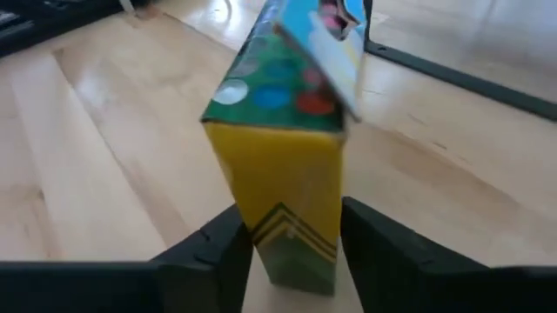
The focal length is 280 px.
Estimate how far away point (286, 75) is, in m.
0.064
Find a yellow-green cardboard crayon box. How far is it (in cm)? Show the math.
Location: (287, 149)
Endpoints: (203, 127), (343, 147)
Apparent span = √((343 − 203)² + (147 − 127)²) = 141 px
True span ≈ 2.9 cm
Depth = focal length × true span / apparent span = 280 × 2.9 / 141 = 5.8 cm
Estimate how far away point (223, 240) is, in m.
0.069
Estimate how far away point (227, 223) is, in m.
0.078
